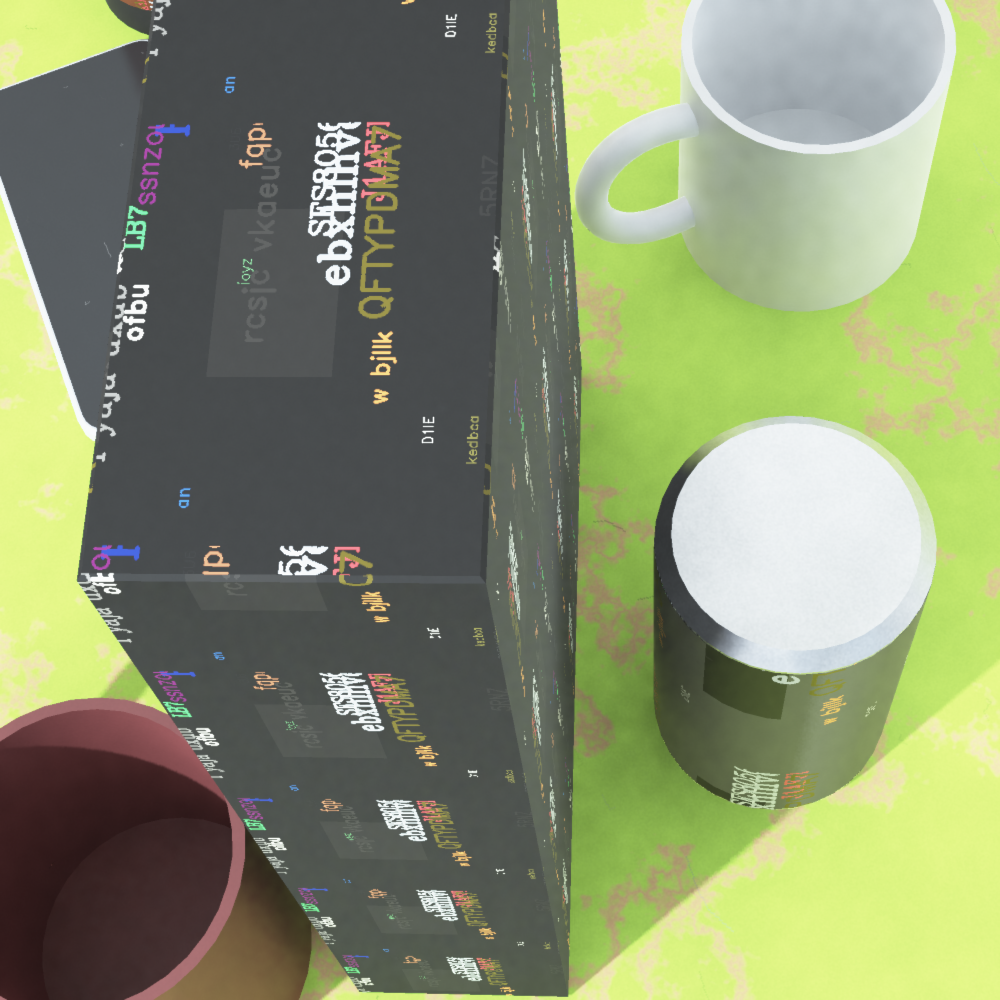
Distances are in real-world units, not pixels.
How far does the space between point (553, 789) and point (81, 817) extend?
0.506 feet

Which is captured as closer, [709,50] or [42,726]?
[42,726]

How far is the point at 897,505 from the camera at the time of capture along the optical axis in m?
0.471

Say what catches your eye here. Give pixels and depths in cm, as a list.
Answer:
- box (358,463): 28.5 cm
- can (785,607): 46.2 cm

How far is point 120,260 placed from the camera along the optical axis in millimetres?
303

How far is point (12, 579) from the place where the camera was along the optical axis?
613mm

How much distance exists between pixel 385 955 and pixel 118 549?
251 mm

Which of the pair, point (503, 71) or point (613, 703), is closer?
point (503, 71)

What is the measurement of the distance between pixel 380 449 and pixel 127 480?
36 millimetres

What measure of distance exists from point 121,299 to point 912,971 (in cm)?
33.8

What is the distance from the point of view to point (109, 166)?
2.179ft

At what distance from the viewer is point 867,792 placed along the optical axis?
56.8cm

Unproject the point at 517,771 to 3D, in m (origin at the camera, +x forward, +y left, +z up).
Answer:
(0.358, -0.003, -0.048)

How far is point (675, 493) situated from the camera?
477 mm

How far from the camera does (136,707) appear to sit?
48.6 centimetres

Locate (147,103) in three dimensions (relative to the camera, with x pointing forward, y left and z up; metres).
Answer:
(0.314, 0.055, 0.062)

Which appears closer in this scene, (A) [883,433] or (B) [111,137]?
(A) [883,433]

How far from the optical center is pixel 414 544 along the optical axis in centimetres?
27.9
